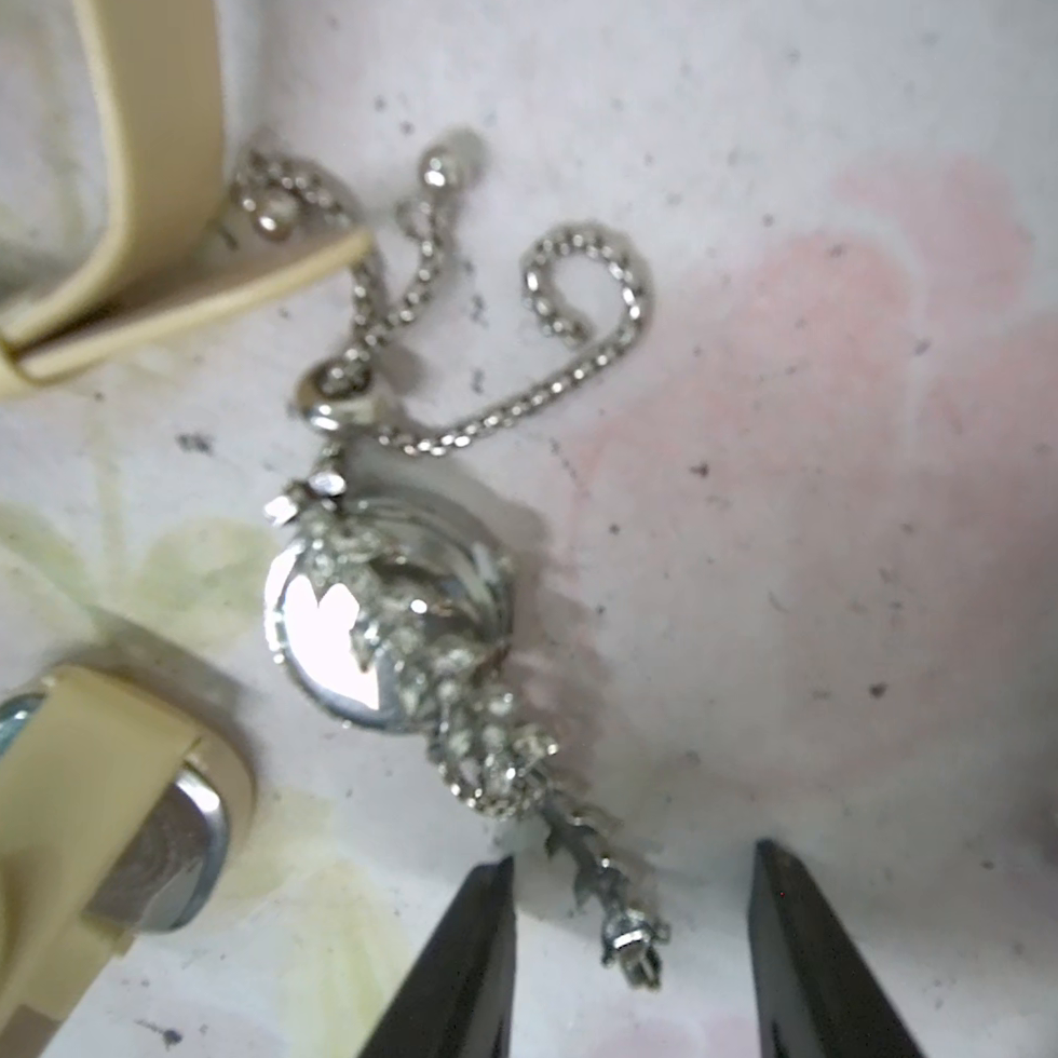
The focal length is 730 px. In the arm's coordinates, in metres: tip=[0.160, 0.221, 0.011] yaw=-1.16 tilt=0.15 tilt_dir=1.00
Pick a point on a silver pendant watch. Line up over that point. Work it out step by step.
Silver pendant watch: at (382, 628)
Going straight down, the gripper lands at: (627, 902)
Offset right in the image ≈ -0.026 m
Offset up in the image ≈ 0.040 m
Image right, in the arm's axes = (cos(yaw), sin(yaw)) = (cos(-1.16), sin(-1.16)) = (0.399, -0.917)
Image up, in the arm's axes = (-sin(yaw), cos(yaw)) = (0.917, 0.399)
Move = offset right · image right + offset up · image up = -0.026 · (0.399, -0.917) + 0.040 · (0.917, 0.399) = (0.026, 0.040) m
Goal = tip + move = (0.160, 0.221) + (0.026, 0.040) = (0.186, 0.261) m
Distance to move = √(0.026² + 0.040²) = 0.048 m
Lined up before the move (within 0.02 m)? 0.048 ≥ 0.02, so no
